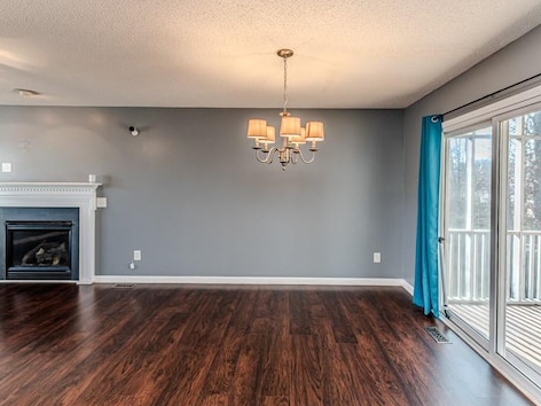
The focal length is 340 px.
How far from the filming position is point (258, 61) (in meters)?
3.03

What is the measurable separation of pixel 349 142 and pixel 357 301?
2.20m

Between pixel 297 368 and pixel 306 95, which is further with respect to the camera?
pixel 306 95

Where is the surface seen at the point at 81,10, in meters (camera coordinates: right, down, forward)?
(-1.22, -1.25, 2.23)

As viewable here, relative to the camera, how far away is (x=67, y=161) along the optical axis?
5155mm

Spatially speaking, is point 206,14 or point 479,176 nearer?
point 206,14

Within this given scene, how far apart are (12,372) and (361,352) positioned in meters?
2.74

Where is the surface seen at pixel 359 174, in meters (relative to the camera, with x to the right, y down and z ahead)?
(1.31, -0.42, 4.94)

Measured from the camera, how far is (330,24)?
7.51 feet

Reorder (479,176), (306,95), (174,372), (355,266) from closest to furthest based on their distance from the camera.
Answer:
(174,372), (479,176), (306,95), (355,266)

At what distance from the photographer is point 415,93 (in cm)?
400

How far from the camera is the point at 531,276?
12.5 feet

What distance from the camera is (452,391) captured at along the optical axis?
2.40 m

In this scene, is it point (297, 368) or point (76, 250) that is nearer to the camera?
point (297, 368)

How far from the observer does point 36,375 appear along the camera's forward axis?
106 inches

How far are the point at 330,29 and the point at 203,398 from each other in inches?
105

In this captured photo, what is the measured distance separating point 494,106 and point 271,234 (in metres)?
3.25

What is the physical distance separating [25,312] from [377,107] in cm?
503

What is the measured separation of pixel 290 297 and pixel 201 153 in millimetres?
2405

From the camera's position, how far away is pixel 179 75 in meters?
3.51

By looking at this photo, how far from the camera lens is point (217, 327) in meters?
3.53

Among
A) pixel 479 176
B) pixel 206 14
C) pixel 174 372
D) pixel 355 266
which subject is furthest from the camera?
pixel 355 266

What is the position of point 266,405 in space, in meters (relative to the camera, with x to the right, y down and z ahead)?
(-0.02, 1.30, 2.28)
